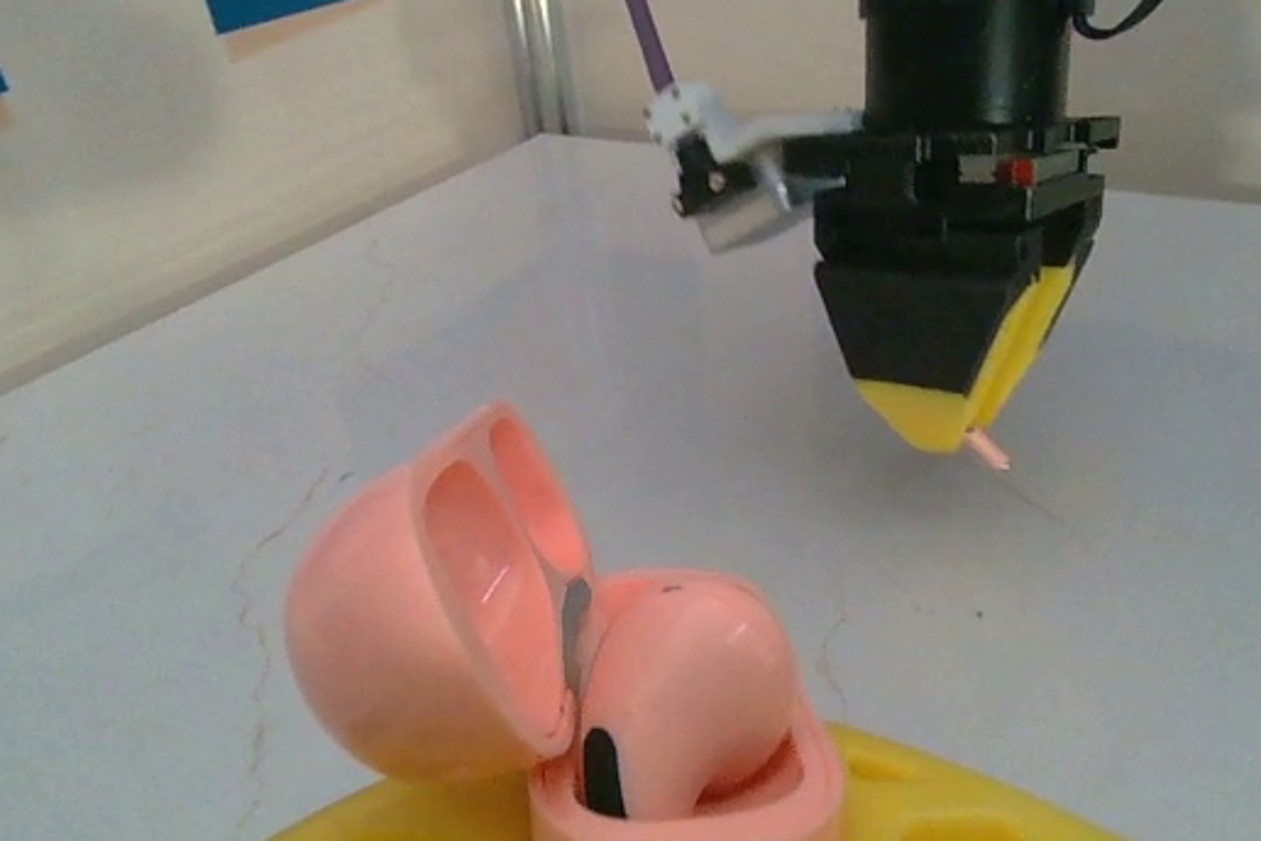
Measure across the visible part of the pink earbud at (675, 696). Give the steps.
Actual span ≈ 1.5 cm
Endpoints: (582, 696), (797, 696)
Span in the image = 797 - 582 = 215 px
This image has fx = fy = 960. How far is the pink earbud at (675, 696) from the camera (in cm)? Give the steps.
Depth = focal length · actual span / span in the image = 960 · 1.5 / 215 = 6.7 cm
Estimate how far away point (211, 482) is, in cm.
39.5
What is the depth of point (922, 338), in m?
0.27
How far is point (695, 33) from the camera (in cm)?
72.4
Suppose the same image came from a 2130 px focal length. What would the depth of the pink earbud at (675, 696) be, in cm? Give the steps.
Depth = focal length · actual span / span in the image = 2130 · 1.5 / 215 = 14.9 cm
